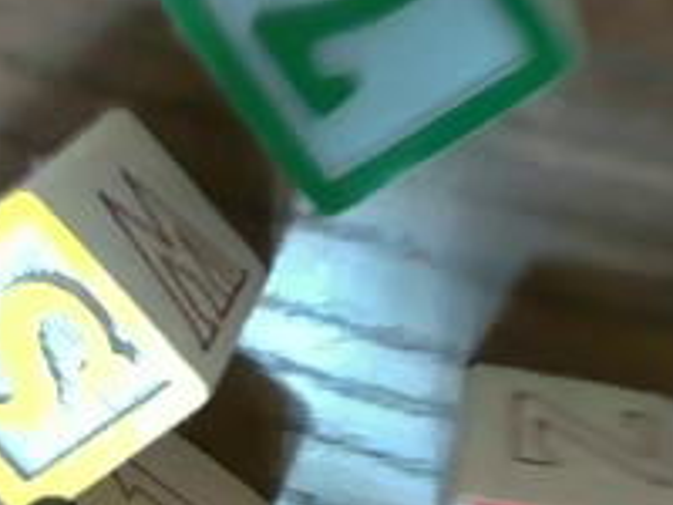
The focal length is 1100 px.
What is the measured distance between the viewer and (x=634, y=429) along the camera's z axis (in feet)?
0.439

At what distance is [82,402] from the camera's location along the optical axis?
12.1 centimetres

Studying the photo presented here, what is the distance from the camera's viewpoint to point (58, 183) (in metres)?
0.117

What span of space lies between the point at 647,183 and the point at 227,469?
0.070m

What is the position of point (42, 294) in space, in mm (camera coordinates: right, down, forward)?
(-31, 4, 117)

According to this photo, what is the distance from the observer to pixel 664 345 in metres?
0.140

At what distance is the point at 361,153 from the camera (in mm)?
105

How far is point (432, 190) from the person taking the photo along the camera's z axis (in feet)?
0.449

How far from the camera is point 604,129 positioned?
13.1 centimetres

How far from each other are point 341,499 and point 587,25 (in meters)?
0.074

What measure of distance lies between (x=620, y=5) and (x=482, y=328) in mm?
45

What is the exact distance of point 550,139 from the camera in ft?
0.433

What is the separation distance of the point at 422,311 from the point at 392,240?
0.42 inches

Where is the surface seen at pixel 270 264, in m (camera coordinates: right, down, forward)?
(-0.008, 0.001, 0.144)

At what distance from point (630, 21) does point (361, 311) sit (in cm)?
5.1

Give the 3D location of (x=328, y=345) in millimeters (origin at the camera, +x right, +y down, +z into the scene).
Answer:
(-1, 12, 148)

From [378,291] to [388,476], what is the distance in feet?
0.092

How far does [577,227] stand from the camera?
13.6cm
